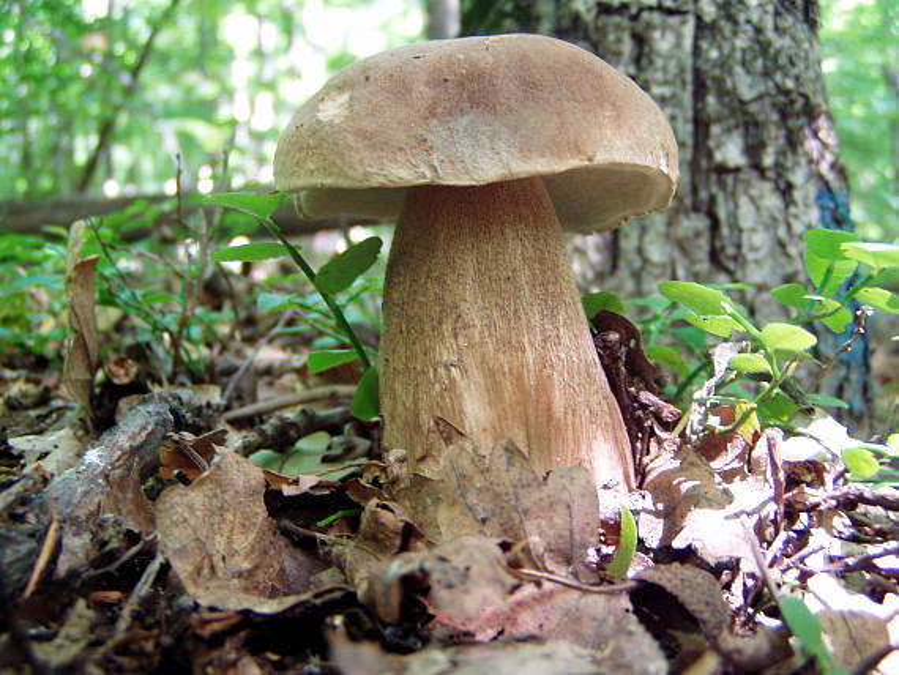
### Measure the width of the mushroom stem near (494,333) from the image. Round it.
Looks like 0.07 metres.

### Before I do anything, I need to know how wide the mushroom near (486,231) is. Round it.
0.12 metres wide.

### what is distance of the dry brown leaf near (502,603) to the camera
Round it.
Roughly 0.19 metres.

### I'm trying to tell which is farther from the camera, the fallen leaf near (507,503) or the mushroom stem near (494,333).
Farther: the mushroom stem

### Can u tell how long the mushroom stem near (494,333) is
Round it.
Looks like 0.11 metres.

